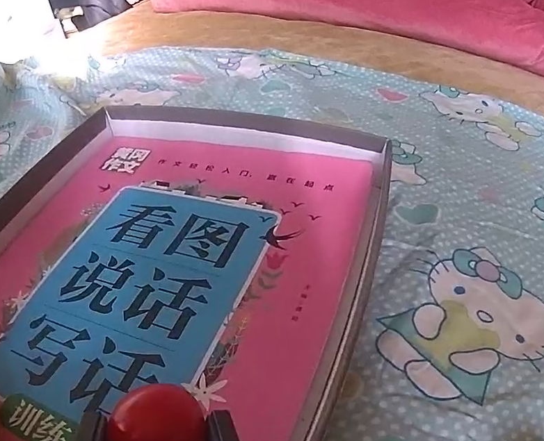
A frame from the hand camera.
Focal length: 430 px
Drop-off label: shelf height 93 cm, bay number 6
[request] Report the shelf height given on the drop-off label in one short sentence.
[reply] The shelf height is 93 cm.
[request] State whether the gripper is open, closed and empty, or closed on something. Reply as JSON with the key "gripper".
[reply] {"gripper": "closed on something"}
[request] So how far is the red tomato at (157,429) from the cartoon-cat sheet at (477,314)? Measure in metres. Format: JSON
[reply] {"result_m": 0.184}
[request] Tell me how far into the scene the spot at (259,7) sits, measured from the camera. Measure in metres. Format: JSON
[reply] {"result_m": 0.665}
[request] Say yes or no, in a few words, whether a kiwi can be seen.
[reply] No, there is no kiwi.
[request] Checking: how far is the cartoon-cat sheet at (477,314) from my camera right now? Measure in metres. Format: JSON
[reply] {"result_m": 0.212}
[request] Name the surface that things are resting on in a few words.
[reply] A patterned cartoon-cat sheet
